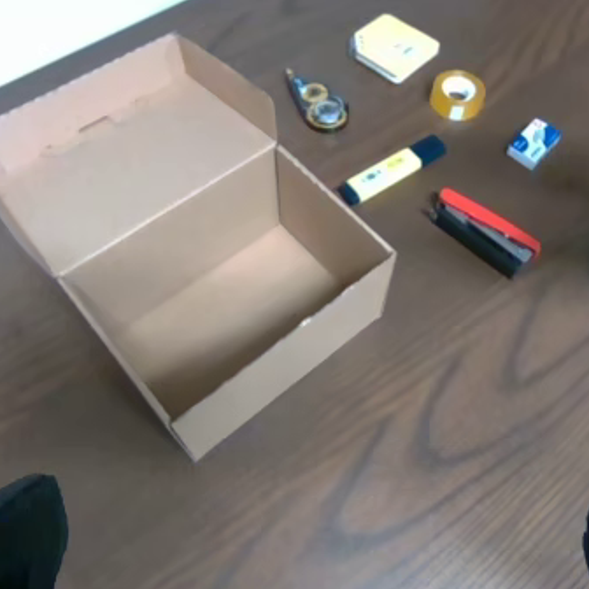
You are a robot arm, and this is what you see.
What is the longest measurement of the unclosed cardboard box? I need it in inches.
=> 11.6 inches
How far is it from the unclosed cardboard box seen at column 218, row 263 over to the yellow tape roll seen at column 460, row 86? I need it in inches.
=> 12.8 inches
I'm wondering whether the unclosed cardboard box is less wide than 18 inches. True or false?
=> true
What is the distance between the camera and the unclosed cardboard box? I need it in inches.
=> 19.8 inches
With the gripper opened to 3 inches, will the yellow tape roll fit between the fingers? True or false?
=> true
